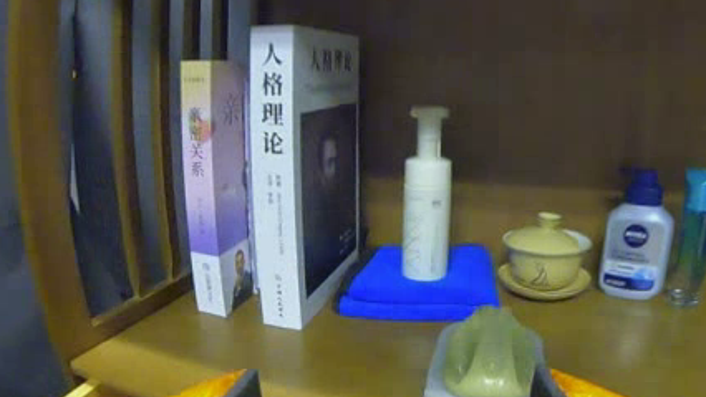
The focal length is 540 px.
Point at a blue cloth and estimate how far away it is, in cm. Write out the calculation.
Location: (396, 298)
Edges: (350, 282), (496, 282)
Size in the image = 496 - 350 = 146 px
Physical size ≈ 12.7 cm
Depth = focal length * physical size / size in the image = 540 * 12.7 / 146 = 47.0 cm
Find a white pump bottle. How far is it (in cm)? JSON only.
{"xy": [426, 196], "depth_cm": 49.0}
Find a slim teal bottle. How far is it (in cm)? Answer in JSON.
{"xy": [705, 182], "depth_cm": 41.0}
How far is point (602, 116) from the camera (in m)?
0.526
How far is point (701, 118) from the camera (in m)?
0.495
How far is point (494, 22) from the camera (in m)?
0.538
